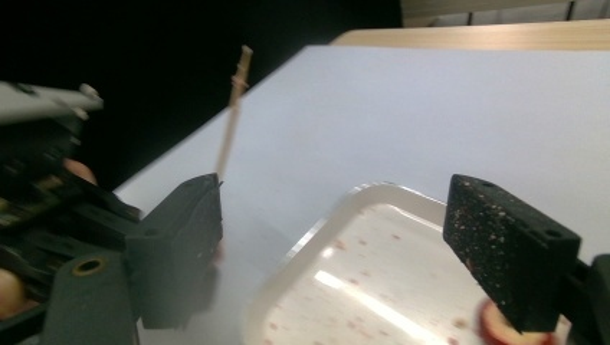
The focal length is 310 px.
Taking depth into account, what's the distance between the point at column 586, row 243 and the point at column 533, row 226? Answer: 6.0 inches
How far back from the lens is the point at column 358, row 311? Answer: 7.5 inches
how far is it the point at column 560, row 268 to the point at column 358, row 311 Answer: 5.7 inches
